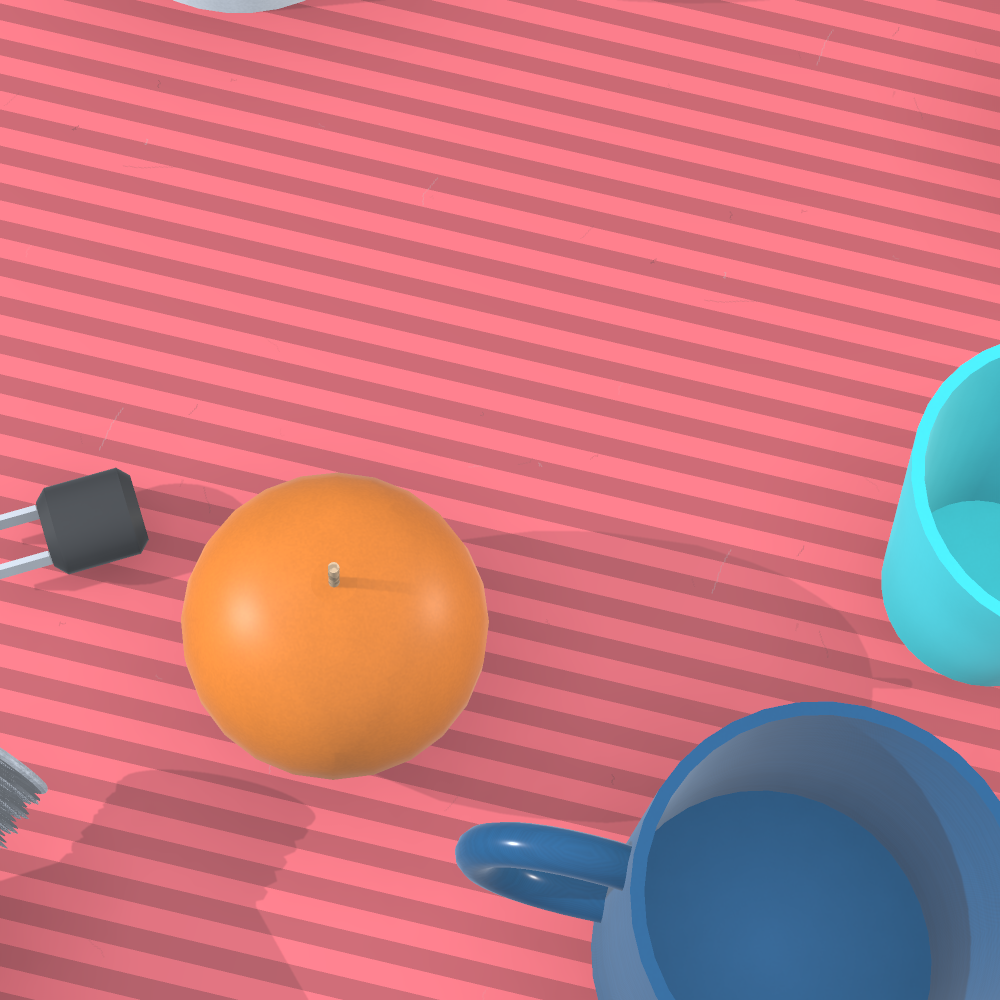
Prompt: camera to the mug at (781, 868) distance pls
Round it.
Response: Roughly 0.51 m.

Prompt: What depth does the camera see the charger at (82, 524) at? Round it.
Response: Roughly 0.52 m.

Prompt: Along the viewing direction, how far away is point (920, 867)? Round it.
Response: It's roughly 0.50 m from the lens.

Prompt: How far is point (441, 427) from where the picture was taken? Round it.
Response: I'd estimate 0.55 m.

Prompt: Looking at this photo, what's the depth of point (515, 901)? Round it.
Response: The camera is 0.51 m from point (515, 901).

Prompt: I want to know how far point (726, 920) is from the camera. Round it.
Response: Looks like 0.51 m.

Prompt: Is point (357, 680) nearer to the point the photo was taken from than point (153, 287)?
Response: yes

